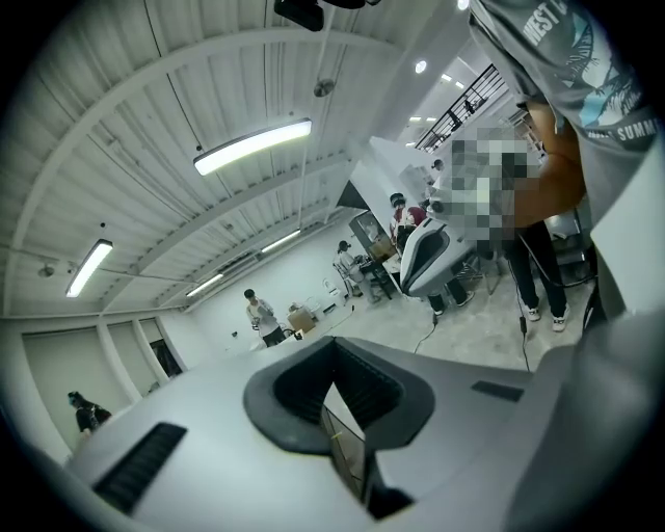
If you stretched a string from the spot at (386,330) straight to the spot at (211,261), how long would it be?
408 centimeters
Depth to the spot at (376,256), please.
351 centimeters
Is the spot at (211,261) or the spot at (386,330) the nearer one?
the spot at (386,330)
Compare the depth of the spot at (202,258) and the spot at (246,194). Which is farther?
the spot at (202,258)
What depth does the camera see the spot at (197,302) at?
400 centimeters
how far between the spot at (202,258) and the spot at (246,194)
202 centimeters
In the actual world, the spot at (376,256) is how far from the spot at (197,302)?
548 centimeters
